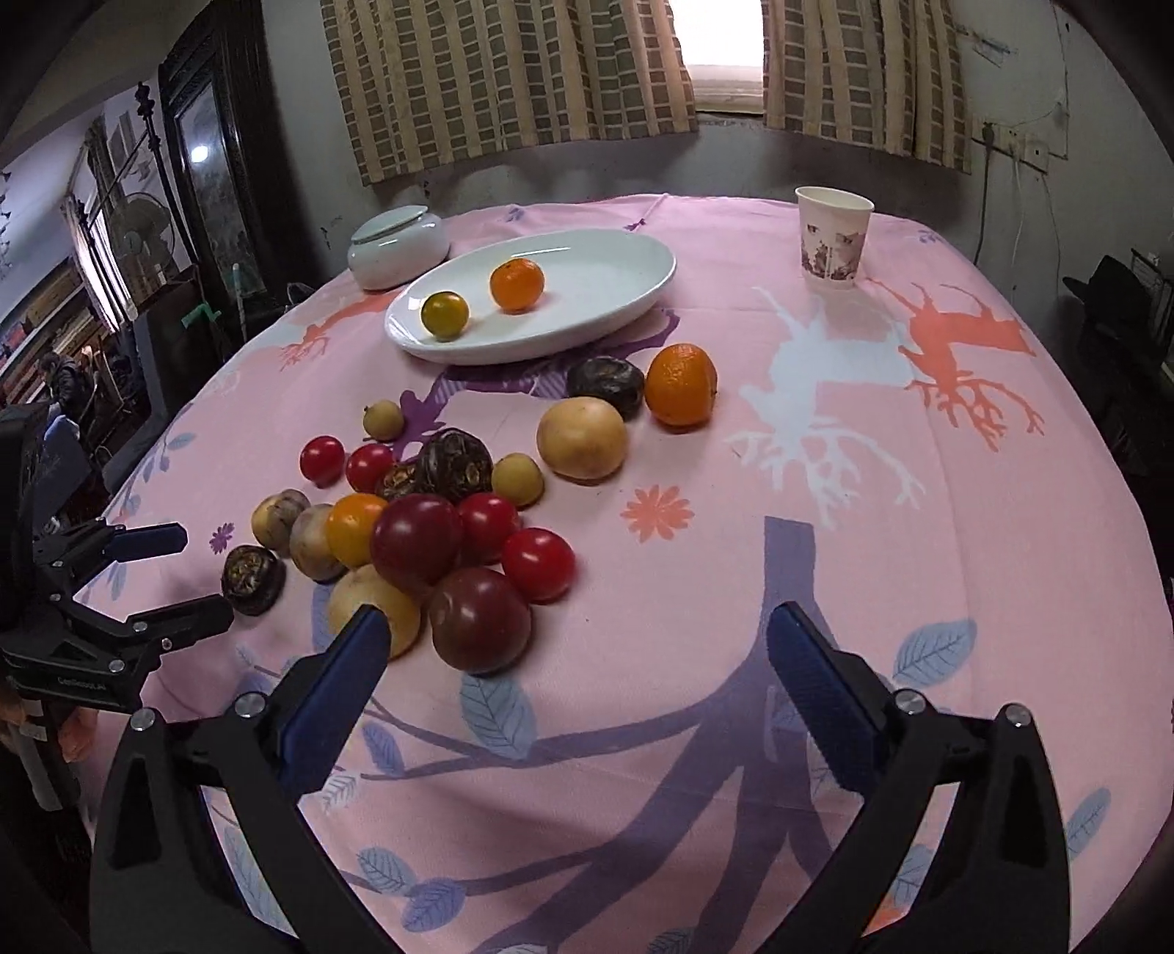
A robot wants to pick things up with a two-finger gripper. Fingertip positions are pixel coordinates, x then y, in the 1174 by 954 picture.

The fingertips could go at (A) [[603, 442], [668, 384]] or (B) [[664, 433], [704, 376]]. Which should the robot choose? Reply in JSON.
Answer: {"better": "B", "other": "finger_hits_object"}

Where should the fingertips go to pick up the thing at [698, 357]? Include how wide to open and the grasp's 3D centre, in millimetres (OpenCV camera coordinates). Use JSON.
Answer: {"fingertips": [[641, 386], [729, 415]], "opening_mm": 55, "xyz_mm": [56, -44, 244]}

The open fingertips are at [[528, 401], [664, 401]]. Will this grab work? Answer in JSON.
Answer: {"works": false, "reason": "misses"}

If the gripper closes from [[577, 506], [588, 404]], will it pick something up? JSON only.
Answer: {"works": false, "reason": "blocked"}

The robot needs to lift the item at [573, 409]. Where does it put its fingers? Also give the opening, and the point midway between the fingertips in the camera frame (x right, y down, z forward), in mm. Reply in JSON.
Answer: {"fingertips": [[517, 449], [654, 448]], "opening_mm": 72, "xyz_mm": [1, -16, 232]}

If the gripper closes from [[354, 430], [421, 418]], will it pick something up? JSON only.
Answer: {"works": true}

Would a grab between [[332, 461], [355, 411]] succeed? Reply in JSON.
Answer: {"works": false, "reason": "misses"}

